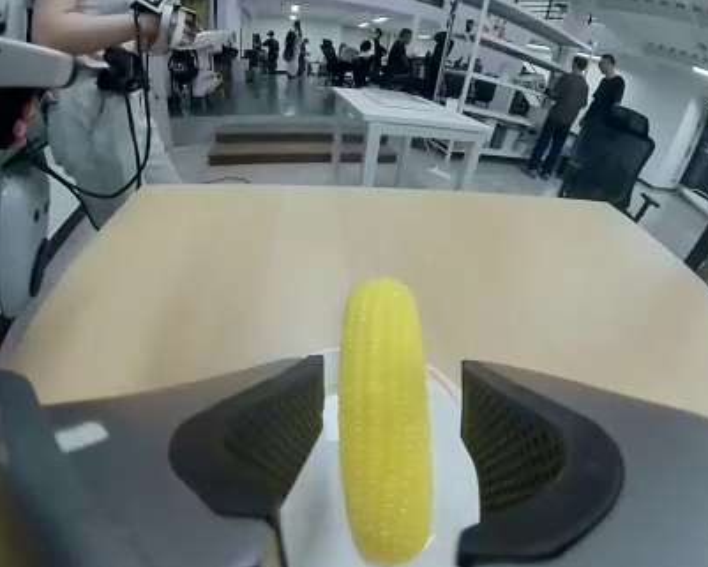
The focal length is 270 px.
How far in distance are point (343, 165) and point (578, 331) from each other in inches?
94.62

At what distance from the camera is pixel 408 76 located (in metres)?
2.881

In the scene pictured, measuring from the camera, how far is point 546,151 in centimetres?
254.2

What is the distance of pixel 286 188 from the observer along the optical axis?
37.8 centimetres

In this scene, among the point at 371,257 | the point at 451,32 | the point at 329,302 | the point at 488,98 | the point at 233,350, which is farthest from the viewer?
the point at 488,98

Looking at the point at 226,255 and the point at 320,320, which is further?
the point at 226,255

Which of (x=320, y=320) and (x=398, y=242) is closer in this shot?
(x=320, y=320)

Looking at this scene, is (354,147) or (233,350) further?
(354,147)

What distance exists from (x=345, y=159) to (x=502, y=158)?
7.871ft

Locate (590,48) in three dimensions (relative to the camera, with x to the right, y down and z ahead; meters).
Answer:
(2.907, -2.828, 1.684)

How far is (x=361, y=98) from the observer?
108.2 cm

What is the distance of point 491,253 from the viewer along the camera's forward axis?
1.002 feet

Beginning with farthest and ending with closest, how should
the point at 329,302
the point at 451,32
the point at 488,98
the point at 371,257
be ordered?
1. the point at 488,98
2. the point at 451,32
3. the point at 371,257
4. the point at 329,302

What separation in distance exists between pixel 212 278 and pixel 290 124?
2792 millimetres

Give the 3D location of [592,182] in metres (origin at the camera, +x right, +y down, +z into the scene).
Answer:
(1.667, -0.646, 1.328)

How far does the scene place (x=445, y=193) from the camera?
1.340 feet

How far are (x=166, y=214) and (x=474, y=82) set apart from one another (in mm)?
3918

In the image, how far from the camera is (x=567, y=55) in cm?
206.8

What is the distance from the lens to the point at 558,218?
387 millimetres

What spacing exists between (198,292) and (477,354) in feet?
0.830

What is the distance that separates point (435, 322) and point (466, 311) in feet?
0.120

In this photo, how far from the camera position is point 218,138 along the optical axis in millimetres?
2260

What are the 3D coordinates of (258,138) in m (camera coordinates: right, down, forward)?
(-0.969, -1.359, 2.307)
